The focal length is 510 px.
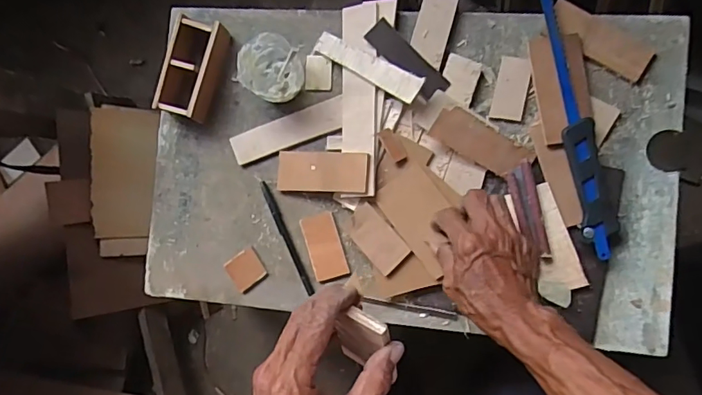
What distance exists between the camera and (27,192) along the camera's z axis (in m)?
1.234

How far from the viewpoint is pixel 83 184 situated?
3.170ft

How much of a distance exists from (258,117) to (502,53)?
0.282 meters

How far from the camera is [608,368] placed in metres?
0.351

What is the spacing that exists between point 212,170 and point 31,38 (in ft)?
3.017

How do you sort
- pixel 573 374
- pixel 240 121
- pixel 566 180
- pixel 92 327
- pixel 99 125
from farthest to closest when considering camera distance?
pixel 92 327
pixel 99 125
pixel 240 121
pixel 566 180
pixel 573 374

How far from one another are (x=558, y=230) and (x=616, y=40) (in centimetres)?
20.1

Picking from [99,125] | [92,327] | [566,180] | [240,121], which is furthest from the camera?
[92,327]

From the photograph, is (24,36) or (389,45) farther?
(24,36)

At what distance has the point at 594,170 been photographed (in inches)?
19.77

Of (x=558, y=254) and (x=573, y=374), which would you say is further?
(x=558, y=254)

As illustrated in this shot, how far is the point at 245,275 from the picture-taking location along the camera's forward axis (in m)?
0.582

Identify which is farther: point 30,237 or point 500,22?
point 30,237

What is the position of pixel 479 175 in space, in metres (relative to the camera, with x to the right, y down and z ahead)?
(0.136, -0.023, 0.536)

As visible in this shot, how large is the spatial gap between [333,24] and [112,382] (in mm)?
1041

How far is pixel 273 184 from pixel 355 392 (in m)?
0.299

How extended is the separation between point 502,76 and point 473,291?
0.790 feet

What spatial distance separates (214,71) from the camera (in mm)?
595

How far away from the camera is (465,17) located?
55.1 centimetres

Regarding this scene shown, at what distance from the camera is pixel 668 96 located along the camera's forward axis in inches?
20.06

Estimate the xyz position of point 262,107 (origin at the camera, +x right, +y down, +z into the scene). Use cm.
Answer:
(-10.3, -10.6, 59.3)

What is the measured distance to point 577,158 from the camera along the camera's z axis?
1.658ft

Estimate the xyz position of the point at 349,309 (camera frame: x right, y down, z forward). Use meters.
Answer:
(-0.001, 0.079, 0.359)
